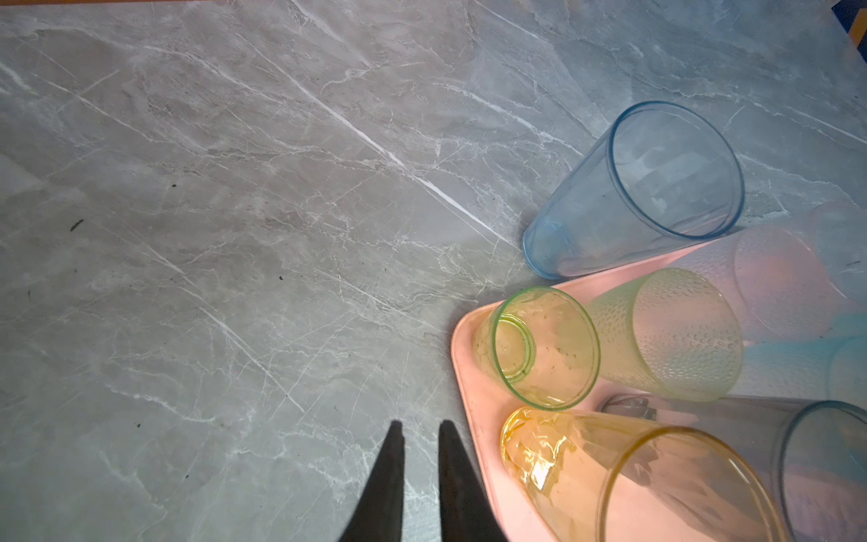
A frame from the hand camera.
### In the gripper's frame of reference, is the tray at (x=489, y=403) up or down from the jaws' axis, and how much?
down: 0.125 m

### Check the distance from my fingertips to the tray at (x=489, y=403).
around 0.181 m

